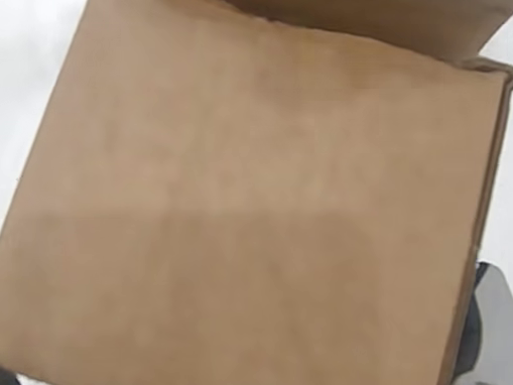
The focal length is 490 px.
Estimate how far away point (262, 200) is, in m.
0.09
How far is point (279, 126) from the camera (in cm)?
8.7
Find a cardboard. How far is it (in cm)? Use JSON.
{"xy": [238, 246], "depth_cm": 8.3}
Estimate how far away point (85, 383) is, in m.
0.08
